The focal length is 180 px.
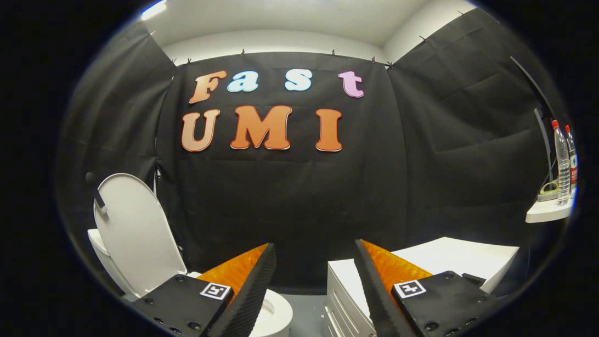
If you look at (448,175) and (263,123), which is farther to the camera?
(263,123)

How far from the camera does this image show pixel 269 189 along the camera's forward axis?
3.525 ft

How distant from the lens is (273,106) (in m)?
1.121

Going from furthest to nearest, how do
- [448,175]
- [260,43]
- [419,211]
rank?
[260,43] → [419,211] → [448,175]

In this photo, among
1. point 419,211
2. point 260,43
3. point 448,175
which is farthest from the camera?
point 260,43

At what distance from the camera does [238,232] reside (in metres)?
1.066

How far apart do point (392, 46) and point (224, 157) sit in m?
1.896

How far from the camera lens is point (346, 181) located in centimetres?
107.3

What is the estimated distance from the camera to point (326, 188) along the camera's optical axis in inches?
42.09

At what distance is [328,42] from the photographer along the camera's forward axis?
4.148 ft

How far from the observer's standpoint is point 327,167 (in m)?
1.083

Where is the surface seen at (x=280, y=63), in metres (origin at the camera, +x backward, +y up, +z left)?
(-1.162, 0.953, 0.175)

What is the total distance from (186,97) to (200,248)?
4.545ft

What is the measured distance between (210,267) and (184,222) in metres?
0.464

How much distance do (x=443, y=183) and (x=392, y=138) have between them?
1.668ft

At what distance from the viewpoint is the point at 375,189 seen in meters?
1.062

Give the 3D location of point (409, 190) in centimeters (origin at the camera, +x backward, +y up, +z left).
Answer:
(-102.9, -17.1, -74.4)

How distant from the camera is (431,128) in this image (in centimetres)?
82.8

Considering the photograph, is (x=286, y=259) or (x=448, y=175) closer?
(x=448, y=175)

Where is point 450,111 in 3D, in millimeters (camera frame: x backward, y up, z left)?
(-663, 378, -831)

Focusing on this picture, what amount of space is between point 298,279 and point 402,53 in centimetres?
226.6

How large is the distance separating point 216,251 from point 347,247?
949 millimetres

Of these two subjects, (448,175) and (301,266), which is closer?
(448,175)
